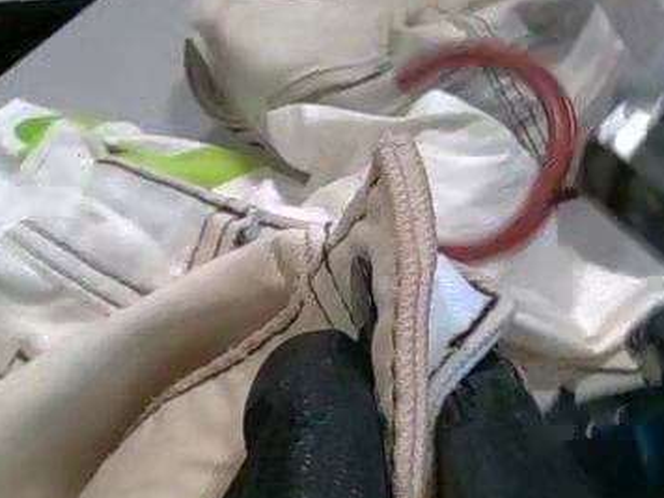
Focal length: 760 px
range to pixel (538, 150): 41.9 centimetres.
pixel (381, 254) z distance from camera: 8.2 centimetres.
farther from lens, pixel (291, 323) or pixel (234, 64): Pixel (234, 64).
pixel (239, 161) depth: 51.2 centimetres.
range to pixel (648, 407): 17.1 centimetres.
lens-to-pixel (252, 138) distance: 53.1 centimetres.
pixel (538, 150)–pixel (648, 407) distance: 26.7 centimetres.
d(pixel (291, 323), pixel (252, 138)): 43.3 centimetres.
